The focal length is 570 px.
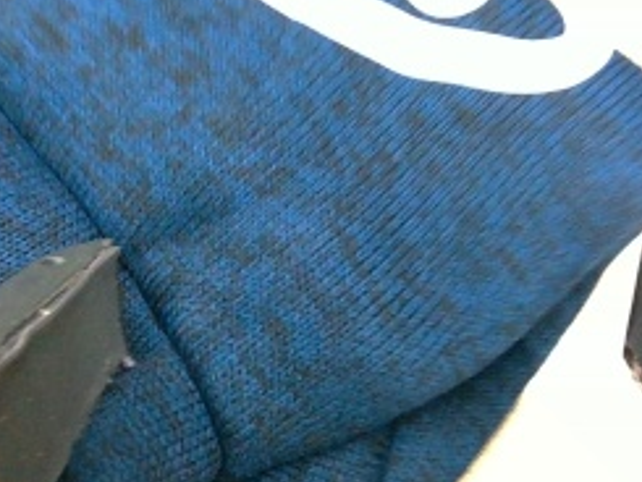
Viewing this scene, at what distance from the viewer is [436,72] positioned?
106 millimetres

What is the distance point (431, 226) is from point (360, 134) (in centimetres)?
2.1

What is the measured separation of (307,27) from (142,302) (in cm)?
5.9

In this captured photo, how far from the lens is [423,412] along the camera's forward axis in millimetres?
104

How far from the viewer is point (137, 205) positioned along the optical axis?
0.096 meters

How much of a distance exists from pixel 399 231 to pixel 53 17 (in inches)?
3.03

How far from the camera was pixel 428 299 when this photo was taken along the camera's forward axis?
0.325 ft

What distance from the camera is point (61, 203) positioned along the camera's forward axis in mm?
92

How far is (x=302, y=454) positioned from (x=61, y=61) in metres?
0.083

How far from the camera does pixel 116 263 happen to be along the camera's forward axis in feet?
0.269

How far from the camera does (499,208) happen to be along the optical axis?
0.102 m

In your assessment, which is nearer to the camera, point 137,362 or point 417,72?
point 137,362

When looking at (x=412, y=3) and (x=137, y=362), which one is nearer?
(x=137, y=362)

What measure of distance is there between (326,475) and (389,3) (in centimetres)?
8.8

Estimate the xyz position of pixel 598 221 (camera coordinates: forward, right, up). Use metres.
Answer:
(0.107, 0.052, 0.004)

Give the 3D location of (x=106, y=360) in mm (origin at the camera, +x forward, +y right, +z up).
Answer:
(80, -30, -17)

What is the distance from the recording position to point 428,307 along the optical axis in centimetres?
9.9

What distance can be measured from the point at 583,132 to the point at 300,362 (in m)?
0.068

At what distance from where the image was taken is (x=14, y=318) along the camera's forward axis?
63 mm

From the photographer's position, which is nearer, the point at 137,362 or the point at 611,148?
the point at 137,362

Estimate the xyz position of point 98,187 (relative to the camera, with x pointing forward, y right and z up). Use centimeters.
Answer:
(9.4, -3.7, 0.9)
